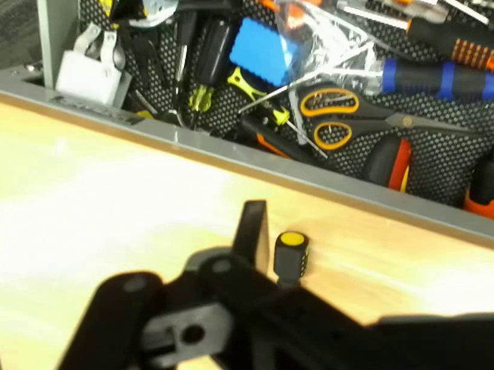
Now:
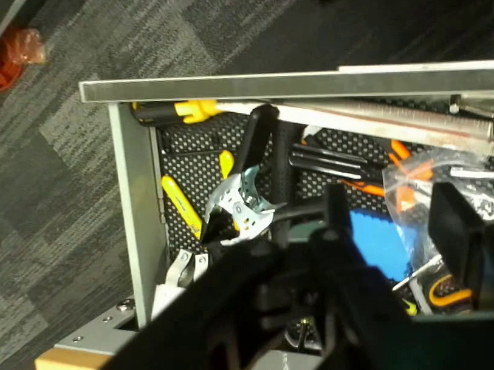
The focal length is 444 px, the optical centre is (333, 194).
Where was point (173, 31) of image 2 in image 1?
out of view
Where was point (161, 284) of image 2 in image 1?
[69, 51]
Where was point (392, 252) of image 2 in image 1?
[272, 59]
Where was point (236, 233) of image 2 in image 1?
[143, 15]
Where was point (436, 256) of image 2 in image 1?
[313, 72]
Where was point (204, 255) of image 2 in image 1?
[113, 33]
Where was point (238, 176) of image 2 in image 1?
out of view
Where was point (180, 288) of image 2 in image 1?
[87, 60]
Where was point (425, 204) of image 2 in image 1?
[311, 27]
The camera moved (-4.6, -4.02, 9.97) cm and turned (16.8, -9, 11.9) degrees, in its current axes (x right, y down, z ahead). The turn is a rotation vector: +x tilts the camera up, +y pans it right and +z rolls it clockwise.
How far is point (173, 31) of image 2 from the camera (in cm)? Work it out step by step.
Same point in image 1: out of view, so can't triangulate
Estimated depth ≈ 122.3 cm
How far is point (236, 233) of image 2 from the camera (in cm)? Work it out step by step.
Same point in image 1: (143, 15)
Lens distortion: small
Corrected for the turn = (143, 15) rotated by (-16.8, 9, -11.9) degrees = (213, 189)
Disparity in y = 189 − 233 = -44 px
Pixels from centre = 189 − 194 = -5 px
Depth = (focal length × move down − pixels from centre × move ahead) ÷ disparity = (444 × (-4.02) − (-5) × 9.97) ÷ (-44) = (-1784.88 − (-49.85)) ÷ (-44) = -1735.03 ÷ (-44) = 39.4 cm
